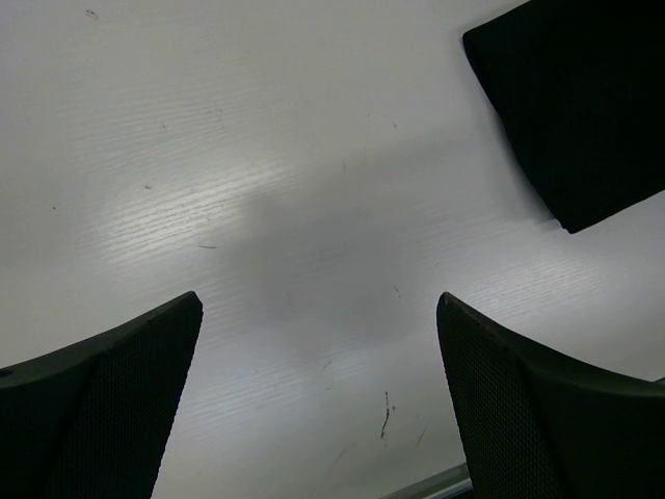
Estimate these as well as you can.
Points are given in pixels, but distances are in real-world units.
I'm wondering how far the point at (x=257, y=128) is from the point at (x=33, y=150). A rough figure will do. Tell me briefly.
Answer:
Approximately 146 mm.
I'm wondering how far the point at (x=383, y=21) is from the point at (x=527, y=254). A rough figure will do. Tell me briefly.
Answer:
Approximately 216 mm.
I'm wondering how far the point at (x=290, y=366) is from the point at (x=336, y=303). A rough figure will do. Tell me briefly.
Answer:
Approximately 60 mm.
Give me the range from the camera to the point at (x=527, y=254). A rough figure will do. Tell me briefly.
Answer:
340 mm or so.
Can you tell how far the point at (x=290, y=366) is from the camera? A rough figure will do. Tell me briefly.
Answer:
Approximately 313 mm.
